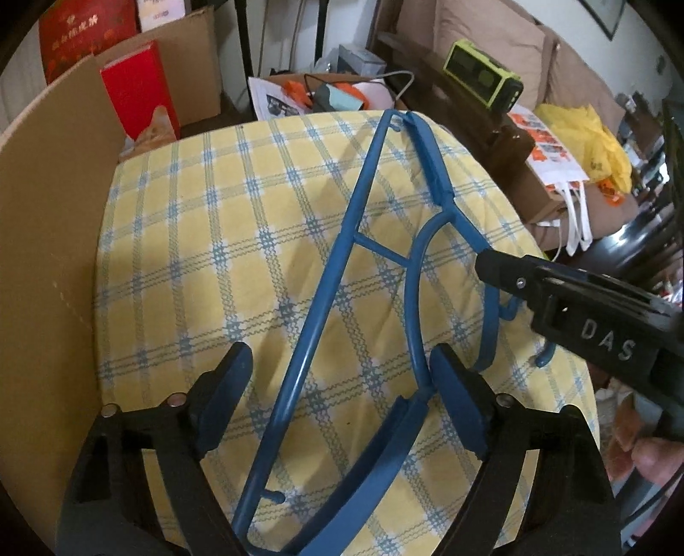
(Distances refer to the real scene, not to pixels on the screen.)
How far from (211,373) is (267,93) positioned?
21.73 inches

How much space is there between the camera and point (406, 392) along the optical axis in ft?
0.397

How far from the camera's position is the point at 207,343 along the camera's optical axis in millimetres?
119

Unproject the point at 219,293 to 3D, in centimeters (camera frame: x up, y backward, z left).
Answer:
(-0.9, -13.2, 6.5)

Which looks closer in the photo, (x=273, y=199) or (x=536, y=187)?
(x=273, y=199)

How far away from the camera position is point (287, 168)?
0.576 feet

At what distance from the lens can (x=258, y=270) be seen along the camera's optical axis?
14.0cm

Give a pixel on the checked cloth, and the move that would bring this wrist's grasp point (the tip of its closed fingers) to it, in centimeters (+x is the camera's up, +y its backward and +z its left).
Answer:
[205,240], offset (5.6, -1.4, 8.1)

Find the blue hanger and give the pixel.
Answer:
(338,274)

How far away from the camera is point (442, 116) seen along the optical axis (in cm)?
43.1

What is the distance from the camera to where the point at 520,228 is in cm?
18.1

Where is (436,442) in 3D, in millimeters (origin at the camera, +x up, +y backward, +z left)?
(-86, -110, -49)

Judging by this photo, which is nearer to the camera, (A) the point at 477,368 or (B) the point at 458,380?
(B) the point at 458,380

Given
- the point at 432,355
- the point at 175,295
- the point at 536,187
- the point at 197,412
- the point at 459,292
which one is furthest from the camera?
the point at 536,187

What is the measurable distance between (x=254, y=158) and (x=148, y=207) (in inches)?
3.48

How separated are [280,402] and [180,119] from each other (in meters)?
0.612

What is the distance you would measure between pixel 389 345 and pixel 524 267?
0.078 meters

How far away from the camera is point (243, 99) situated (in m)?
0.762

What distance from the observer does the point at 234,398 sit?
8.7 cm
